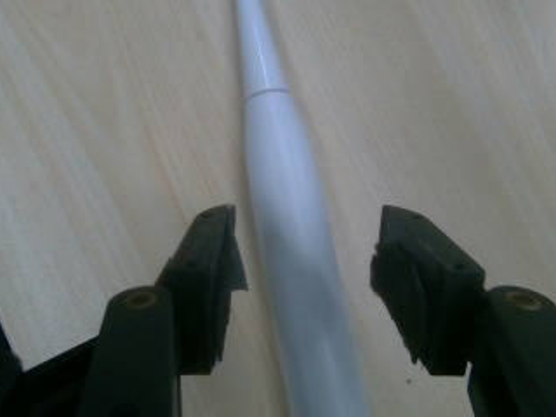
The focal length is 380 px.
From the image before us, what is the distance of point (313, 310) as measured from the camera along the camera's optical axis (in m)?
0.10

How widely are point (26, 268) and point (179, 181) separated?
63 mm

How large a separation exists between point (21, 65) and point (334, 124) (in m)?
0.12

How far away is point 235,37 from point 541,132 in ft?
0.43

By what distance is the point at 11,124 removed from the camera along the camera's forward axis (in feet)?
0.45

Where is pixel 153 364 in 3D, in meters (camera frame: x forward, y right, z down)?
(0.053, -0.018, 0.022)

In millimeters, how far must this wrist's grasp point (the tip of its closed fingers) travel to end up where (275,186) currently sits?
16

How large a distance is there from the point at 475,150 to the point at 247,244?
9.9cm

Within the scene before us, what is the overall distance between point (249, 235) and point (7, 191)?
89 millimetres

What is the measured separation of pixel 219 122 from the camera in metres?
0.14

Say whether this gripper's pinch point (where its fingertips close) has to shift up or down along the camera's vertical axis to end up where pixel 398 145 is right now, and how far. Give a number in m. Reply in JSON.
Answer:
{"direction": "up", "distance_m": 0.032}

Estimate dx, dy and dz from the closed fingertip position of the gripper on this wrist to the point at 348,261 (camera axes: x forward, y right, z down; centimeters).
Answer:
(3.2, 2.0, 1.4)

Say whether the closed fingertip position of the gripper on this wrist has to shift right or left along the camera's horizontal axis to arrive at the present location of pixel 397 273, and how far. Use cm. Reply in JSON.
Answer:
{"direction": "right", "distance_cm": 2.1}

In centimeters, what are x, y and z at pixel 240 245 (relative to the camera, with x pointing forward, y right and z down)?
(14.1, -1.4, 1.4)

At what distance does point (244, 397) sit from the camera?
0.449 feet

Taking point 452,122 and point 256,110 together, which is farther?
point 452,122

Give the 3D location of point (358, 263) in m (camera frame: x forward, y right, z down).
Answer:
(0.145, 0.031, 0.021)

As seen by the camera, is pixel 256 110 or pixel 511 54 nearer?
pixel 256 110

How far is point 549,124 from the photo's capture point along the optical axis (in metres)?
0.16

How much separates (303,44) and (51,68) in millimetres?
97

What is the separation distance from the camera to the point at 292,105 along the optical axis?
0.14 metres

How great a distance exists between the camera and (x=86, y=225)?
0.14m

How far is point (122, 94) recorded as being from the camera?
0.464 feet

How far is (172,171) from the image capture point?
141mm
